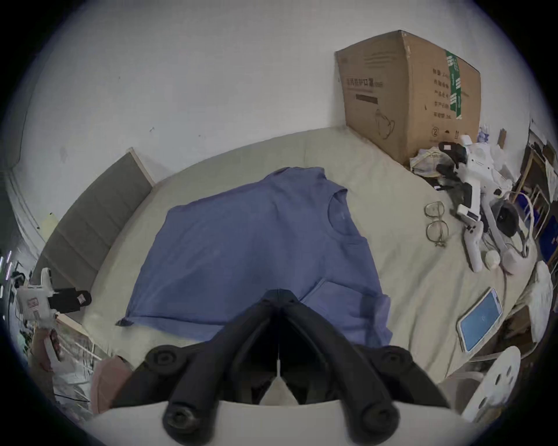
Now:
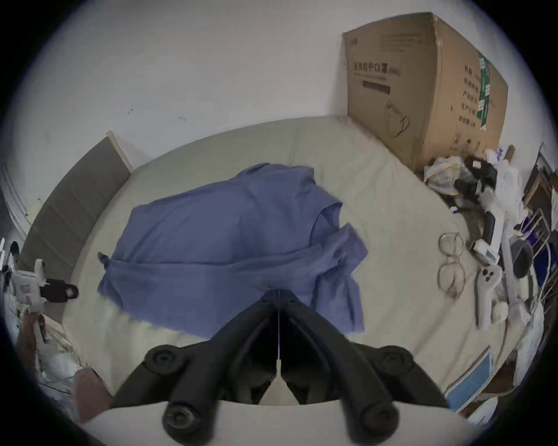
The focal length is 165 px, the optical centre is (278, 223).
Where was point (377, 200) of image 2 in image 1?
[373, 186]
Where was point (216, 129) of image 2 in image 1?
[233, 144]
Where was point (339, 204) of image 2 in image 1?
[345, 190]
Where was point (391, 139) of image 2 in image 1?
[383, 141]
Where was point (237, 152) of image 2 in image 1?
[258, 161]
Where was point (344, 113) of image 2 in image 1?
[343, 124]
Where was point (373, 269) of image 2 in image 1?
[375, 227]
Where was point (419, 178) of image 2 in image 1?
[406, 168]
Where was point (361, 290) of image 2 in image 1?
[368, 241]
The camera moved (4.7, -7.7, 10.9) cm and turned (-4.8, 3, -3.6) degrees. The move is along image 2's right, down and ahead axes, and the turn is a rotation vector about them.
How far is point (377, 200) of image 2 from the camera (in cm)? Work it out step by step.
Same point in image 1: (373, 186)
Lens distortion: too large to triangulate
Estimated depth ≈ 31.2 cm
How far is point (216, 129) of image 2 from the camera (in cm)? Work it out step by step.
Same point in image 1: (233, 144)
Lens distortion: too large to triangulate
Estimated depth ≈ 79.3 cm
